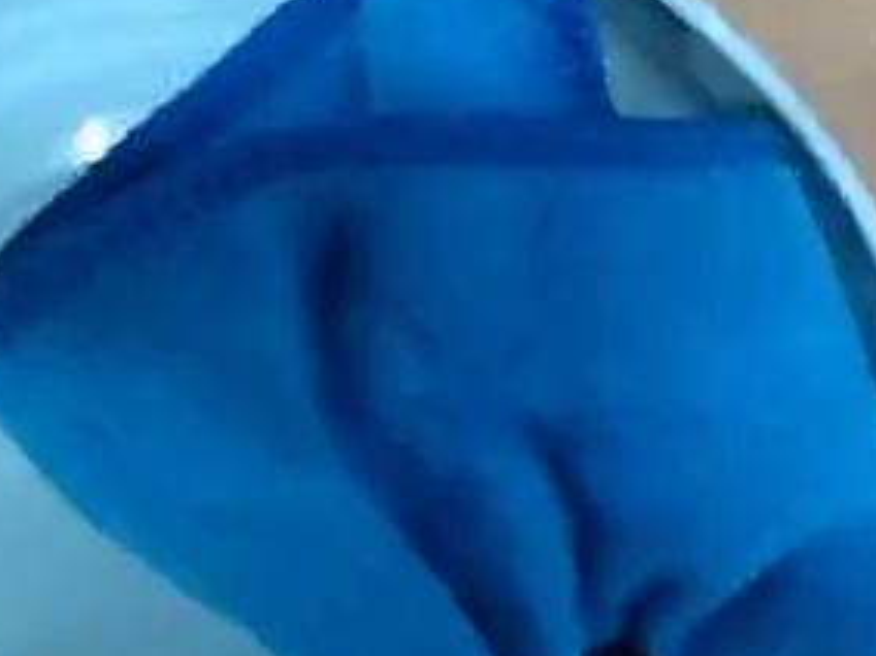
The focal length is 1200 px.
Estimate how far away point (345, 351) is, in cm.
13.3
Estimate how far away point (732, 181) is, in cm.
14.3
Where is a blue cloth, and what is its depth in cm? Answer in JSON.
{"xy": [462, 375], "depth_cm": 13.5}
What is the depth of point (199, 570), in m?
0.130
